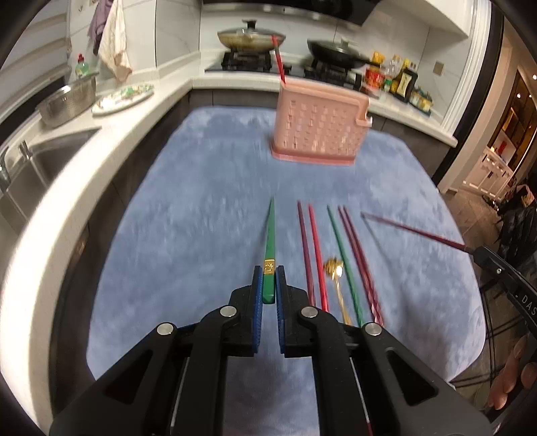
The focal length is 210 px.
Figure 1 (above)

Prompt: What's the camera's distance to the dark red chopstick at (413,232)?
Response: approx. 32.3 cm

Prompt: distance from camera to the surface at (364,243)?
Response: approx. 29.5 cm

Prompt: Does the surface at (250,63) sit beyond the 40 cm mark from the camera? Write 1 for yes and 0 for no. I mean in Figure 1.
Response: 1

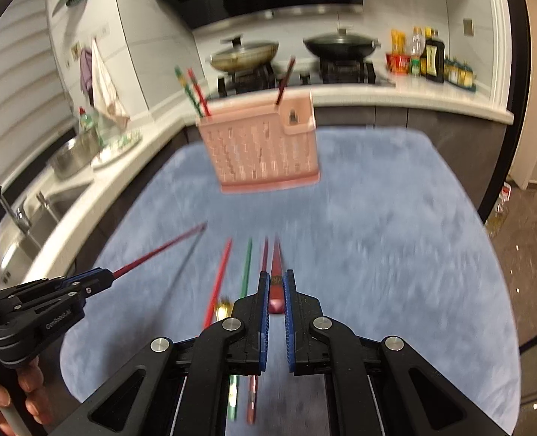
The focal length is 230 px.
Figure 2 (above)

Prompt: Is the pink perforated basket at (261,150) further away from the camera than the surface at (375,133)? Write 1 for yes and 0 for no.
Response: 0

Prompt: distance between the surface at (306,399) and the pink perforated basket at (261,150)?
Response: approx. 34.6 cm

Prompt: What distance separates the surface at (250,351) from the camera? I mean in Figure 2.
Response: approx. 6.7 cm

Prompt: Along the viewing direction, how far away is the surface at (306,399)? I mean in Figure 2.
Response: approx. 17.2 cm

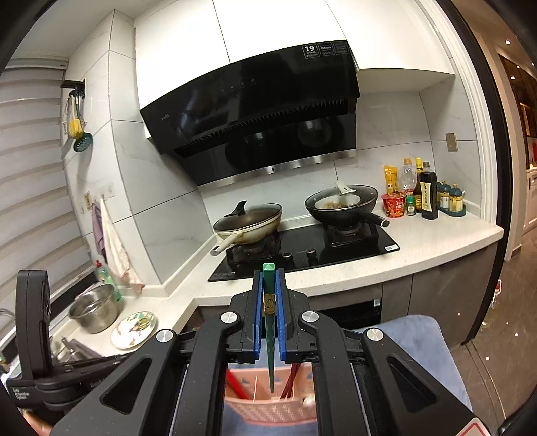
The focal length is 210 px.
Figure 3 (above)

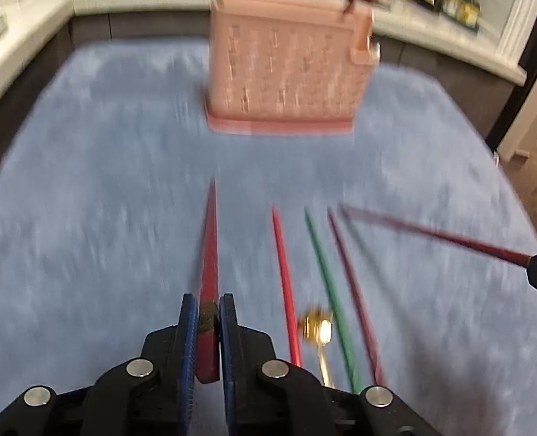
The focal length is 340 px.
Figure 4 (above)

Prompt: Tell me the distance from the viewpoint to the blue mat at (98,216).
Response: approx. 26.9 cm

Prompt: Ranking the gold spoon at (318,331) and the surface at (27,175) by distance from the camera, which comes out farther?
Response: the surface at (27,175)

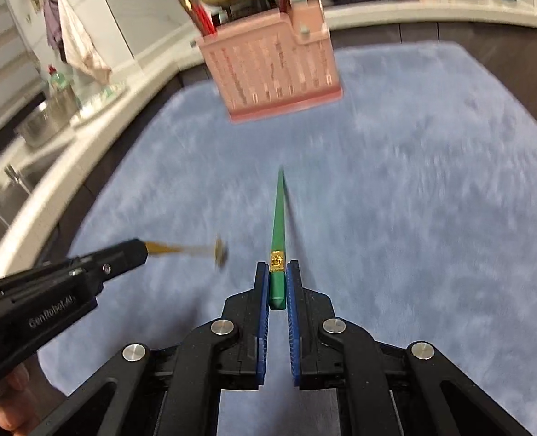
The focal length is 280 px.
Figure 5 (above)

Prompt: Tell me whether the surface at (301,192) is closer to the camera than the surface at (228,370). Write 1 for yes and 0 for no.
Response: 0

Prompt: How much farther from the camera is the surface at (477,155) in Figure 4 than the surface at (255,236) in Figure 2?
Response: 11.7 cm

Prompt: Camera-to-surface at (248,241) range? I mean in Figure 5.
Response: approx. 28.0 cm

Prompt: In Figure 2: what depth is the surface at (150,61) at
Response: approx. 69.7 cm

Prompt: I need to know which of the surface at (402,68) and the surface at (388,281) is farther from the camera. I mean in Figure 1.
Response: the surface at (402,68)

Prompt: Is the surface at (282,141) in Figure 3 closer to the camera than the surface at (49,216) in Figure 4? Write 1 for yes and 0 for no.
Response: 0

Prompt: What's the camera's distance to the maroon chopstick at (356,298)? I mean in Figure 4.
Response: approx. 27.2 cm

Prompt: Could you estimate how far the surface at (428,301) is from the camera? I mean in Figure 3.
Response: approx. 59.7 cm

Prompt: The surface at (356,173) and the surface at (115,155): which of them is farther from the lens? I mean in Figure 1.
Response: the surface at (356,173)

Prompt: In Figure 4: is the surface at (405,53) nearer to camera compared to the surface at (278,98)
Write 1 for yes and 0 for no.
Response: 0

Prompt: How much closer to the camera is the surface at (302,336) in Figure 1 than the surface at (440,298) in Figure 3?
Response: 51.9 cm

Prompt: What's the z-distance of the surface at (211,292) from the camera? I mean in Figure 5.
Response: approx. 25.5 cm

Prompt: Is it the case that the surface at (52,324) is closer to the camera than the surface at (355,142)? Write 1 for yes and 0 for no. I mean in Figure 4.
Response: 1

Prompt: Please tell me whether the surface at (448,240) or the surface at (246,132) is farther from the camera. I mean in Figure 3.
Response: the surface at (246,132)

